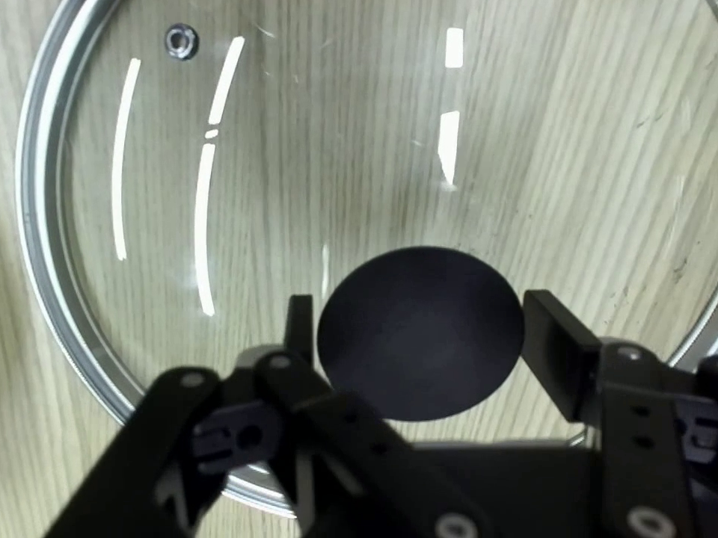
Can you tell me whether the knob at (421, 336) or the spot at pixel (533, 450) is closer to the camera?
The spot at pixel (533, 450)
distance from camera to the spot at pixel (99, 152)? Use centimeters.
Approx. 19.4 cm
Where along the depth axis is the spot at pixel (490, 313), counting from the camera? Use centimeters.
Approx. 15.4 cm
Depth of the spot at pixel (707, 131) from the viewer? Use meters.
Approx. 0.200 m
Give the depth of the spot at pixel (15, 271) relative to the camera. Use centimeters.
Approx. 21.4 cm
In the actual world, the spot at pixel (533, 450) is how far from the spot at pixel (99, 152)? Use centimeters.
Approx. 17.5 cm
